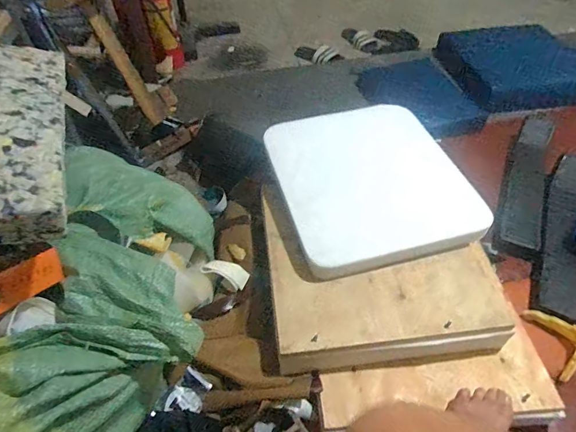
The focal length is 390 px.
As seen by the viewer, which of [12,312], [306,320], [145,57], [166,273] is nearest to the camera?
[12,312]

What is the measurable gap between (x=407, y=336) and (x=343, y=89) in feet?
4.590

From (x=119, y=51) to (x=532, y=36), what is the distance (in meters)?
1.834

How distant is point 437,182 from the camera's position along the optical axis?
3.213ft

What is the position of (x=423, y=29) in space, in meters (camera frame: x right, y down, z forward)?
(0.867, -1.193, 2.508)

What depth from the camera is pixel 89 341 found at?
518mm

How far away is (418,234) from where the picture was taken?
90.7cm

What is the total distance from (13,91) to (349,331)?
2.267 feet

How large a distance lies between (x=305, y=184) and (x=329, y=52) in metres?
1.287

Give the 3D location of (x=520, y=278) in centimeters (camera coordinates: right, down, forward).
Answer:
(62.5, 16.8, 104.9)

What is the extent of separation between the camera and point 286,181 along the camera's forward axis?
940 mm

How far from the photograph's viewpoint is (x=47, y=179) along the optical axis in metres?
0.456

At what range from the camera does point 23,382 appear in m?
0.435

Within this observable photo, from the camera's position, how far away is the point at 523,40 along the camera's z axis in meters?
1.842

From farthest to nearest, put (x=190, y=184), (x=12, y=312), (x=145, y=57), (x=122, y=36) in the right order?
1. (x=145, y=57)
2. (x=122, y=36)
3. (x=190, y=184)
4. (x=12, y=312)

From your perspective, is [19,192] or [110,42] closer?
[19,192]

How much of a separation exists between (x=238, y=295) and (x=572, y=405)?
2.566ft

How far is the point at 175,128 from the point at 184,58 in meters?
0.745

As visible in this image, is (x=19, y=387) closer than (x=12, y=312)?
Yes

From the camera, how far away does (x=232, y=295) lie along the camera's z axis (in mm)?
948

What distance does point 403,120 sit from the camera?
106.1 centimetres

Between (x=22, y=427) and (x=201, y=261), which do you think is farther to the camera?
(x=201, y=261)

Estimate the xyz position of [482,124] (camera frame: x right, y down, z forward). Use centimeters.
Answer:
(75.1, -35.3, 151.0)
